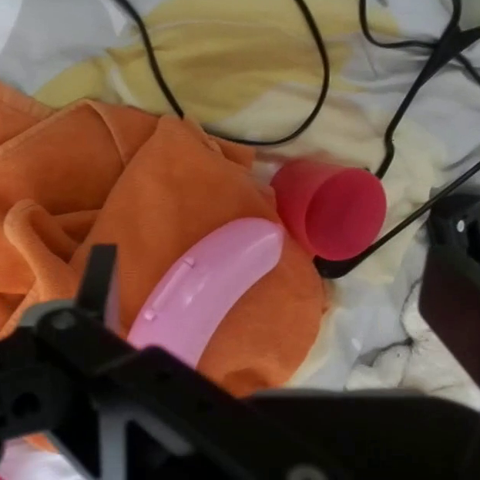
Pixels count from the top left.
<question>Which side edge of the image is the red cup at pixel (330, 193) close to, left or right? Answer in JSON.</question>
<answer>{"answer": "right"}</answer>
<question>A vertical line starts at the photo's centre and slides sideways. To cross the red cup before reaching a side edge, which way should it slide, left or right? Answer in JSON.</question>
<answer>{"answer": "right"}</answer>
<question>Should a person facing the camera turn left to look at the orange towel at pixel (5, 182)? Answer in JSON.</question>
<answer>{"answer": "no"}</answer>
